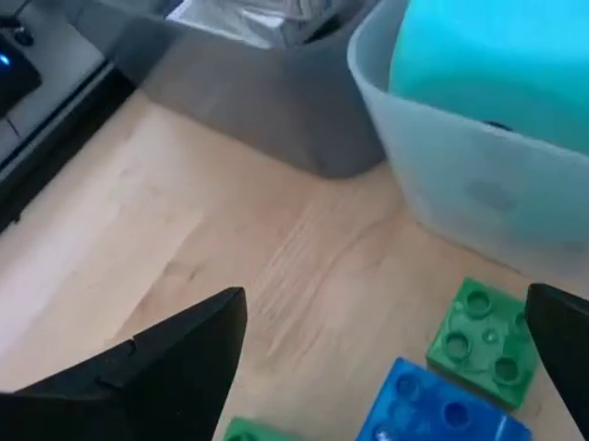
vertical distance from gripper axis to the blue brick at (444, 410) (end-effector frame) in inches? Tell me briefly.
1.5 inches down in the wrist view.
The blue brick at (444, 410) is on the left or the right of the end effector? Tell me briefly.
For the blue brick at (444, 410), it's right.
